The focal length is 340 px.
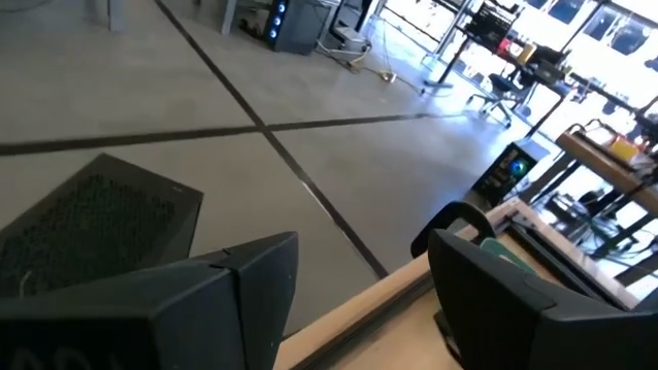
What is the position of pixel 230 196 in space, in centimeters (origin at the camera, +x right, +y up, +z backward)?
(-47.0, -5.4, -159.9)

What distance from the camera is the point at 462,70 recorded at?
463.0cm

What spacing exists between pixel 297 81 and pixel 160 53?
3.466ft

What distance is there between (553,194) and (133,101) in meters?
3.020

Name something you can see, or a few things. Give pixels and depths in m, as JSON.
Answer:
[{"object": "black perforated box", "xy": [92, 222], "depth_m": 0.621}]

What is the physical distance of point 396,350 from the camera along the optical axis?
0.369m

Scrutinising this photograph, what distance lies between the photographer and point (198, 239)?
4.448ft

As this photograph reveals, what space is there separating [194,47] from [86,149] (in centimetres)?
144.1

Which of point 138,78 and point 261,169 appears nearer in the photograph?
point 261,169

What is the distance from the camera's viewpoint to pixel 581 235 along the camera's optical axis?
2.501 meters

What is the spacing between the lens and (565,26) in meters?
3.643

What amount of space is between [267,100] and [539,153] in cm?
203.9

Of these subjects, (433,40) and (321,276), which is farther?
(433,40)

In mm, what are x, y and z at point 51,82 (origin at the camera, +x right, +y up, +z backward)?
(-1396, 513, -1680)

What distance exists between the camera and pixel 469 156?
317.2cm

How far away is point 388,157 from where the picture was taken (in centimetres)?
252.6

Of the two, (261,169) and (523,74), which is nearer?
(261,169)

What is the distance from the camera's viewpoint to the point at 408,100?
12.005 ft
